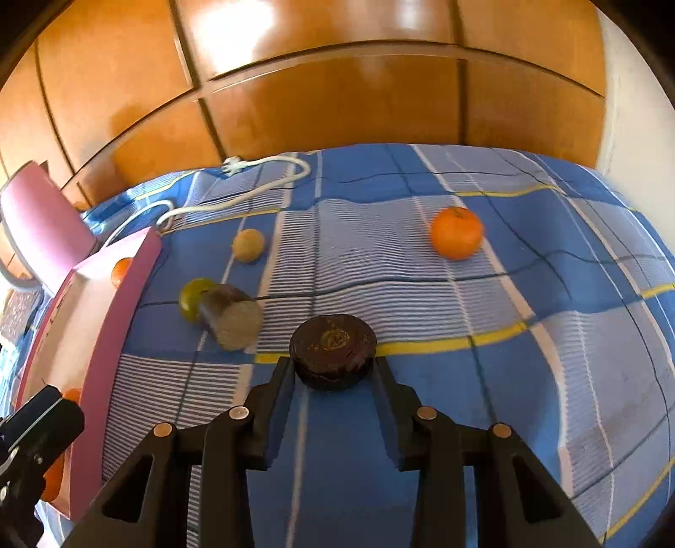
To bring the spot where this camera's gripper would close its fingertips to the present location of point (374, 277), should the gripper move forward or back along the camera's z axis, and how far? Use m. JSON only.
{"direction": "forward", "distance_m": 0.042}

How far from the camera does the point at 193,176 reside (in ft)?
1.121

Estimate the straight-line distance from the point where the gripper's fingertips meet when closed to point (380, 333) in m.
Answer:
0.033

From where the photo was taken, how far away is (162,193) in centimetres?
36.3

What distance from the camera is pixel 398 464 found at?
6.5cm

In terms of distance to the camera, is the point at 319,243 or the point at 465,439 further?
the point at 319,243

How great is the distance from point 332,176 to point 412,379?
23.6 centimetres

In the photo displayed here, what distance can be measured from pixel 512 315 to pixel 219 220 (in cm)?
27.9

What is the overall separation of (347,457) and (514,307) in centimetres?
12.9

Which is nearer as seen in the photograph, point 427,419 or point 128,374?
point 427,419

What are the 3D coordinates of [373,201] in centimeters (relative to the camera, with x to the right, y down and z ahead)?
(3.9, -8.7, 23.1)

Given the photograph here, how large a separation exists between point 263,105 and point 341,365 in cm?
37.8

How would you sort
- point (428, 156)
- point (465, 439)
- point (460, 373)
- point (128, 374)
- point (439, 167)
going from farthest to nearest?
1. point (428, 156)
2. point (439, 167)
3. point (128, 374)
4. point (460, 373)
5. point (465, 439)

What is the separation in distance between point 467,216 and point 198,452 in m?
0.190

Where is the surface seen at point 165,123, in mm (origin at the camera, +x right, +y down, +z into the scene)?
(-275, -283, 293)

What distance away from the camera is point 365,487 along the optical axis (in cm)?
8.9

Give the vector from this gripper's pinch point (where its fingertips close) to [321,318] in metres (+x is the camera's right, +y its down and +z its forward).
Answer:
(-0.006, -0.024, 0.003)

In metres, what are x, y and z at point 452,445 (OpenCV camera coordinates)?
(0.036, 0.045, 0.061)

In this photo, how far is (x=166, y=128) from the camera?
0.987ft

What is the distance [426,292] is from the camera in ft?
0.514

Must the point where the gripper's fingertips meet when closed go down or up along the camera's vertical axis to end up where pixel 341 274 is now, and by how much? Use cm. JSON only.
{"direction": "up", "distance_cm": 4.9}

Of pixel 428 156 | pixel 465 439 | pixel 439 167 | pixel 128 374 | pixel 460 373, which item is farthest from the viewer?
pixel 428 156

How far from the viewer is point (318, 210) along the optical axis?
23.3 centimetres

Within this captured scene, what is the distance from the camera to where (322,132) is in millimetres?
337

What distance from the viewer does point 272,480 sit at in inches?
3.81

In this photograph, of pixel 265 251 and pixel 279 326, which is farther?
pixel 265 251

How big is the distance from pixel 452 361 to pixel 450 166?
0.812ft
